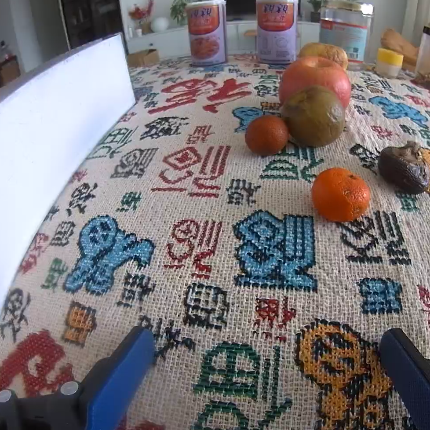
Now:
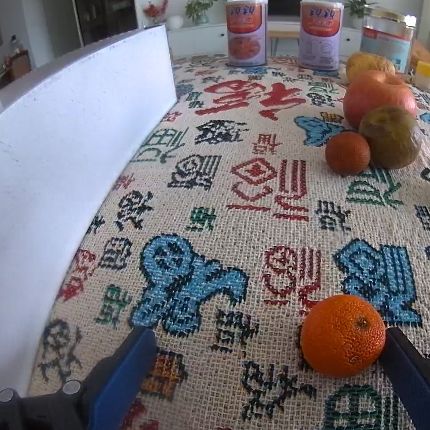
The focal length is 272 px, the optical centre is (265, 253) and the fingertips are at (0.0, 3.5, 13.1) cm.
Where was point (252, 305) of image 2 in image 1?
[154, 269]
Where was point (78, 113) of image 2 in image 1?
[39, 120]
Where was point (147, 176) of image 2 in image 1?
[96, 170]
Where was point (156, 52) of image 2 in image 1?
[112, 60]
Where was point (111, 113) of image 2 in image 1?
[68, 118]
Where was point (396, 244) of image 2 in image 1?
[302, 214]
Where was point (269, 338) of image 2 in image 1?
[162, 296]
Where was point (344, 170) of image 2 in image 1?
[260, 150]
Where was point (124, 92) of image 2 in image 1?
[80, 99]
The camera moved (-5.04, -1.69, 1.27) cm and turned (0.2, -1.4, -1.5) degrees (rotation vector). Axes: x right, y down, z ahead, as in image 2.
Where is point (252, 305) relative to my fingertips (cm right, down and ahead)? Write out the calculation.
Match in image 1: (154, 269)
Lens distortion: too large to triangulate
Depth ≈ 12.5 cm
Right of the camera = (x - centre x) * depth / focal length = (252 - 265) * 12.5 / 272 = -0.6 cm
Down from the camera = (y - centre y) * depth / focal length = (305 - 253) * 12.5 / 272 = 2.4 cm
From the fingertips = (right, down, depth) - fingertips = (-0.6, 2.4, 12.5) - (0.0, 3.5, 13.1) = (-0.6, -1.1, -0.6) cm
Between the fingers? maybe
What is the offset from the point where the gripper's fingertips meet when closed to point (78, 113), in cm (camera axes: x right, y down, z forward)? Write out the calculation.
Match in image 1: (39, 120)
Lens distortion: too large to triangulate
Depth ≈ 12.2 cm
Right of the camera ≈ -11.6 cm
Down from the camera ≈ -8.7 cm
From the fingertips = (right, down, depth) - fingertips = (-11.6, -8.7, 12.2) - (0.0, 3.5, 13.1) = (-11.6, -12.2, -0.9) cm
Between the fingers? no
